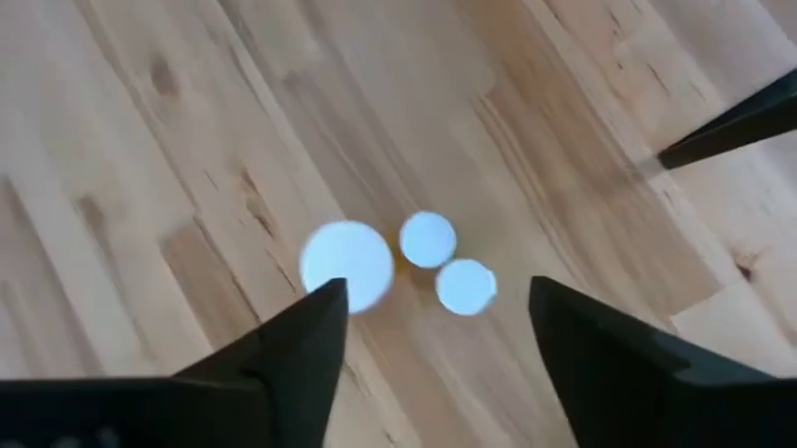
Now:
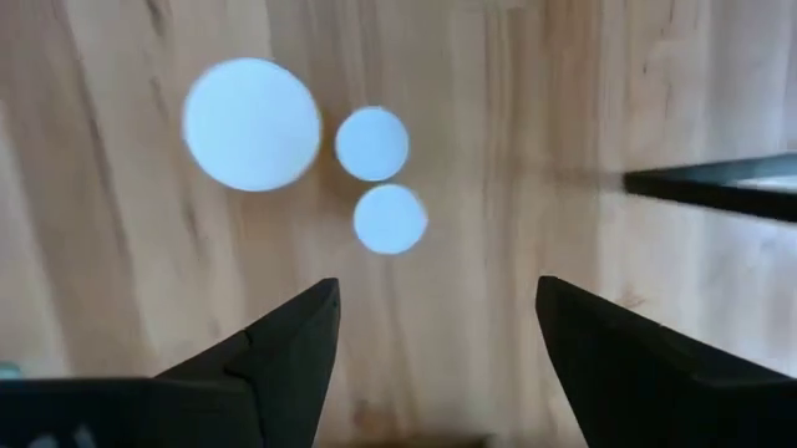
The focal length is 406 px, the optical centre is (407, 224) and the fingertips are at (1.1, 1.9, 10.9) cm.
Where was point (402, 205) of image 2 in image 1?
[468, 272]
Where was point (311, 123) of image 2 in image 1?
[381, 247]
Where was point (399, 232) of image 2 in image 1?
[475, 292]
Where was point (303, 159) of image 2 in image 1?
[385, 274]
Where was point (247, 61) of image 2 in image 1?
[328, 227]
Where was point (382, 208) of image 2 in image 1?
[455, 281]
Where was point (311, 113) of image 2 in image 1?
[378, 239]
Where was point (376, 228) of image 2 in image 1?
[458, 296]
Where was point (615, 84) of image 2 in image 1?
[602, 91]
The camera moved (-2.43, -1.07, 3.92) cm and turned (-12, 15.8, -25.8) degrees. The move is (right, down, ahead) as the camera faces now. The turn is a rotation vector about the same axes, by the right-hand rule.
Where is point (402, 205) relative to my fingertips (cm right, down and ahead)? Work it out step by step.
In image 1: (468, 272)
Lens distortion: small
Without the rotation = (468, 272) rotated by (12, -15.8, 25.8) degrees = (351, 186)
Shift in x = 351 - 402 = -51 px
Pixels from centre = 351 - 407 = -56 px
Depth = (focal length * move right - pixels from centre * move ahead) / shift = (406 * (-2.43) - (-56) * 3.92) / (-51) = (-986.58 - (-219.52)) / (-51) = -767.06 / (-51) = 15.0 cm
Right of the camera = (x - centre x) * depth / focal length = (402 - 407) * 15.0 / 406 = -0.2 cm
Down from the camera = (y - centre y) * depth / focal length = (205 - 224) * 15.0 / 406 = -0.7 cm
Offset = (right, down, depth) - fingertips = (-0.2, -0.7, 15.0) - (1.1, 1.9, 10.9) = (-1.3, -2.6, 4.1) cm
Between the fingers? no
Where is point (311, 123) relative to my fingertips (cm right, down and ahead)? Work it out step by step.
In image 1: (381, 247)
Lens distortion: small
Without the rotation = (381, 247) rotated by (12, -15.8, 25.8) degrees = (278, 122)
Shift in x = 278 - 311 = -33 px
Pixels from centre = 278 - 407 = -129 px
Depth = (focal length * move right - pixels from centre * move ahead) / shift = (406 * (-2.43) - (-129) * 3.92) / (-33) = (-986.58 - (-505.68)) / (-33) = -480.9 / (-33) = 14.6 cm
Right of the camera = (x - centre x) * depth / focal length = (311 - 407) * 14.6 / 406 = -3.5 cm
Down from the camera = (y - centre y) * depth / focal length = (123 - 224) * 14.6 / 406 = -3.6 cm
Offset = (right, down, depth) - fingertips = (-3.5, -3.6, 14.6) - (1.1, 1.9, 10.9) = (-4.6, -5.5, 3.7) cm
Between the fingers? no
